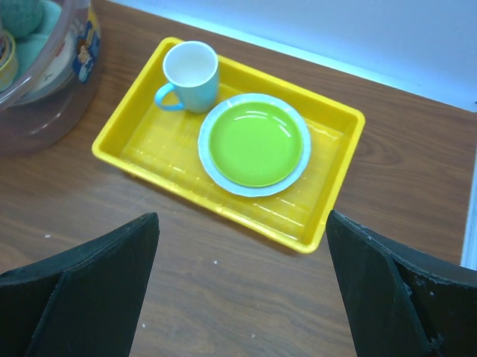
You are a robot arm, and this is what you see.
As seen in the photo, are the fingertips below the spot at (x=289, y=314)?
no
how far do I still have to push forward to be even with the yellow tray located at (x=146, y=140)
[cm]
30.5
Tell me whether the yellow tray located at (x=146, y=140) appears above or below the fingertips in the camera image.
above
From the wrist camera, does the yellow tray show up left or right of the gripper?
left
